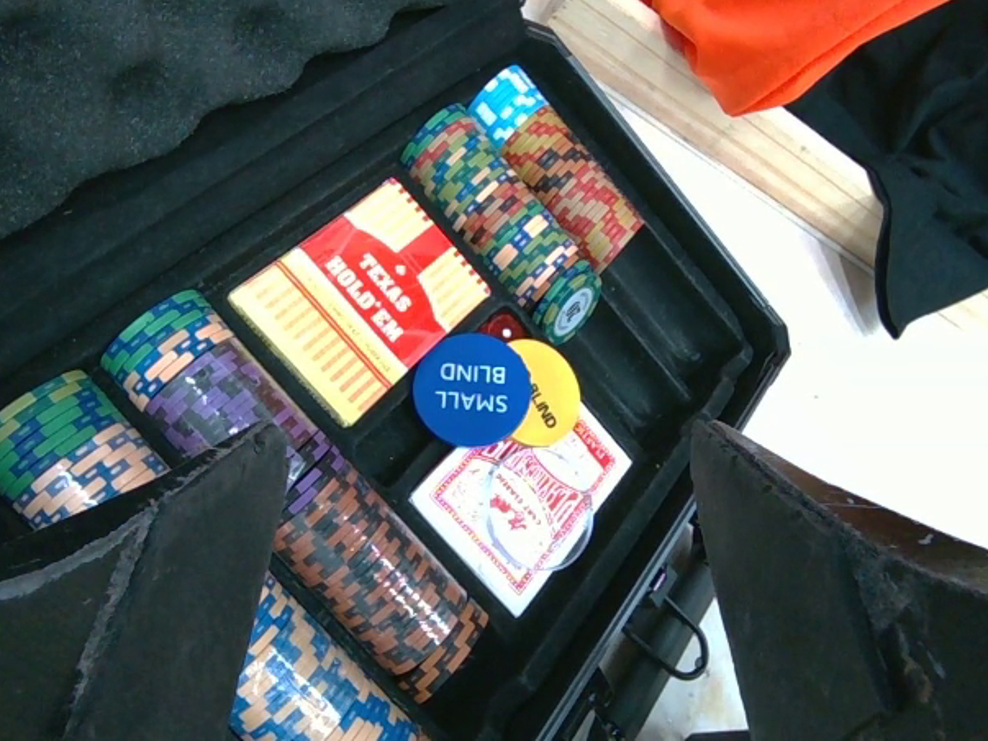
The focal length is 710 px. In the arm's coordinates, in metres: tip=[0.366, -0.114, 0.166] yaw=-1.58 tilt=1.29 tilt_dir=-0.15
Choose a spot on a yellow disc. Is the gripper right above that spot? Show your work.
Yellow disc: pixel (554, 412)
Spot straight below the gripper: (350, 511)
Offset right in the picture ≈ 0.092 m
Offset up in the picture ≈ 0.051 m
Picture right, in the arm's axes = (cos(yaw), sin(yaw)) = (cos(-1.58), sin(-1.58)) = (-0.009, -1.000)
Picture up, in the arm's axes = (-sin(yaw), cos(yaw)) = (1.000, -0.009)
Move = offset right × picture right + offset up × picture up = 0.092 × (-0.009, -1.000) + 0.051 × (1.000, -0.009) = (0.050, -0.092) m
Goal = tip + move = (0.366, -0.114) + (0.050, -0.092) = (0.416, -0.206) m
Distance to move = √(0.050² + (-0.092)²) = 0.105 m
Lined up (within 0.02 m)? 0.105 ≥ 0.02, so no
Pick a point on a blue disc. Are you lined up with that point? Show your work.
Blue disc: pixel (472, 387)
Spot straight below the gripper: (350, 511)
Offset right in the picture ≈ 0.051 m
Offset up in the picture ≈ 0.055 m
Picture right, in the arm's axes = (cos(yaw), sin(yaw)) = (cos(-1.58), sin(-1.58)) = (-0.009, -1.000)
Picture up, in the arm's axes = (-sin(yaw), cos(yaw)) = (1.000, -0.009)
Move = offset right × picture right + offset up × picture up = 0.051 × (-0.009, -1.000) + 0.055 × (1.000, -0.009) = (0.055, -0.051) m
Goal = tip + move = (0.366, -0.114) + (0.055, -0.051) = (0.421, -0.165) m
Distance to move = √(0.055² + (-0.051)²) = 0.075 m
Lined up (within 0.02 m)? 0.075 ≥ 0.02, so no
